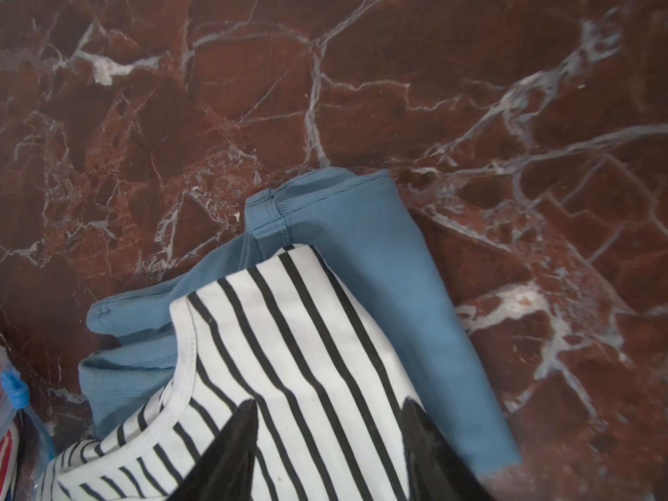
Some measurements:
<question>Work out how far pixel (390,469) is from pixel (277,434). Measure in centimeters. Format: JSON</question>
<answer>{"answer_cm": 6.6}</answer>
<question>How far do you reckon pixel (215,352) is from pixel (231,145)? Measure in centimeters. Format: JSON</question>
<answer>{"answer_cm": 13.3}</answer>
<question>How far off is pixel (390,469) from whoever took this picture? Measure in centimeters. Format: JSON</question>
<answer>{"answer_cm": 15.6}</answer>
